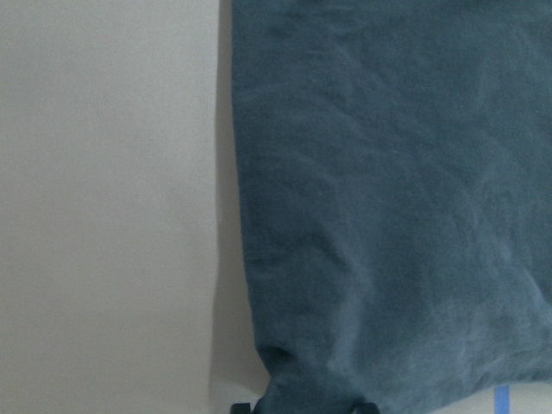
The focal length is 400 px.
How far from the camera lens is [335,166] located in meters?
0.197

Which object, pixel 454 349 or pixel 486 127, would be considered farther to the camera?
pixel 486 127

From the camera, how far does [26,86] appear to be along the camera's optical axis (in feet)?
0.534

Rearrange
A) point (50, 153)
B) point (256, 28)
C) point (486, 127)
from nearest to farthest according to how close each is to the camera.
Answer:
1. point (50, 153)
2. point (256, 28)
3. point (486, 127)

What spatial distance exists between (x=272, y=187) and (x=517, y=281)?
0.149 meters

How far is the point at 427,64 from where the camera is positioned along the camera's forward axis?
0.225 m

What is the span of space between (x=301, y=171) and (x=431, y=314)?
9.4cm

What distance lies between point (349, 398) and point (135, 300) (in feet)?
0.332

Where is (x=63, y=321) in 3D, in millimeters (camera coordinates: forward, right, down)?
(159, -85, 45)

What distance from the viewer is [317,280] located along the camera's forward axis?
0.595 feet

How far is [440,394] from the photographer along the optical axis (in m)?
0.208

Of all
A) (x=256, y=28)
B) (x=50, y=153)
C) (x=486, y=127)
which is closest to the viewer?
(x=50, y=153)

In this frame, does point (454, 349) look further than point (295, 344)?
Yes

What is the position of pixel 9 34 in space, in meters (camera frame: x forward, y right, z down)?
(0.163, -0.109, -0.071)

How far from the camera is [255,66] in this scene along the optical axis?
0.193 m

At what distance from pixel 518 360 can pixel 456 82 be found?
0.161 m

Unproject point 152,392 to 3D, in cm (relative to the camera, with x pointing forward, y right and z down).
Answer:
(16.6, -5.2, 7.6)

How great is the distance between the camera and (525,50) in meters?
0.243

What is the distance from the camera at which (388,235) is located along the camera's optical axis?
0.202 m

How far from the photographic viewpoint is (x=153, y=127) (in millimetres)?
176

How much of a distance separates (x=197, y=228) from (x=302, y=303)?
0.188 ft

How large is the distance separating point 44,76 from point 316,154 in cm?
12.2

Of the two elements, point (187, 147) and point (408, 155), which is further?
point (408, 155)
